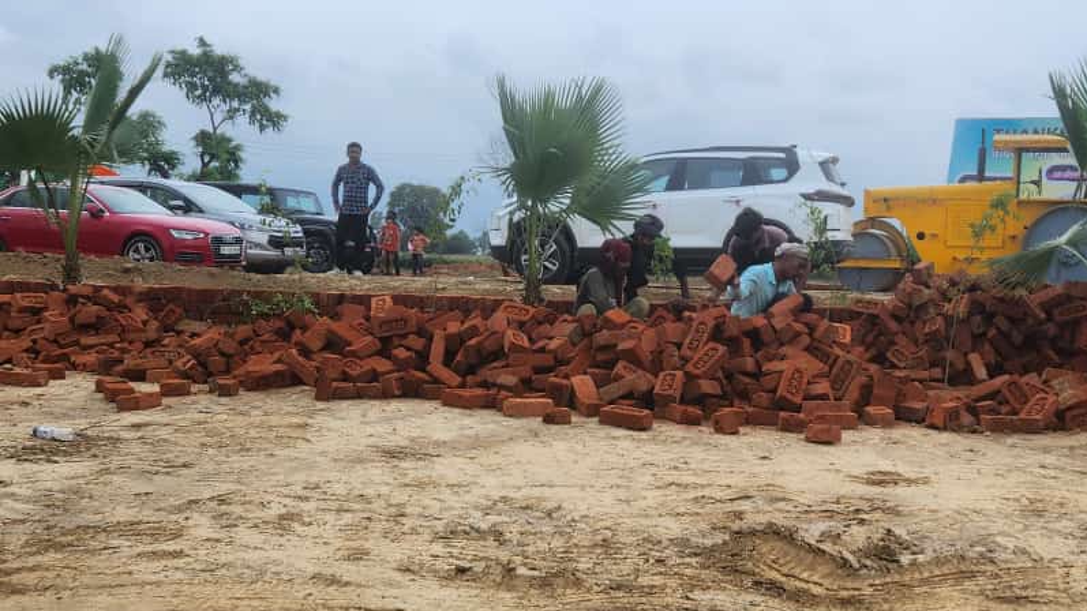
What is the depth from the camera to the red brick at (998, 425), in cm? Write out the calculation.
Edge pixels: (980, 424), (1021, 424)
Real size across the view ≈ 26.4 cm
Apparent size = 1021 - 980 = 41 px
Focal length ≈ 1110 px
Depth = focal length × real size / apparent size = 1110 × 26.4 / 41 = 714.7 cm
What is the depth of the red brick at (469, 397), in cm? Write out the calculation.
Edge pixels: (439, 398), (492, 398)
Real size across the view ≈ 34.5 cm
Apparent size = 492 - 439 = 53 px
Depth = focal length × real size / apparent size = 1110 × 34.5 / 53 = 722.5 cm
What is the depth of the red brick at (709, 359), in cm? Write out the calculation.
Edge pixels: (721, 344), (694, 377)
Real size across the view ≈ 27.9 cm
Apparent size = √((721 - 694)² + (377 - 344)²) = 43 px
Depth = focal length × real size / apparent size = 1110 × 27.9 / 43 = 720.2 cm
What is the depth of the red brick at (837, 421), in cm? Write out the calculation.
Edge pixels: (810, 420), (858, 420)
Real size across the view ≈ 29.1 cm
Apparent size = 858 - 810 = 48 px
Depth = focal length × real size / apparent size = 1110 × 29.1 / 48 = 672.9 cm
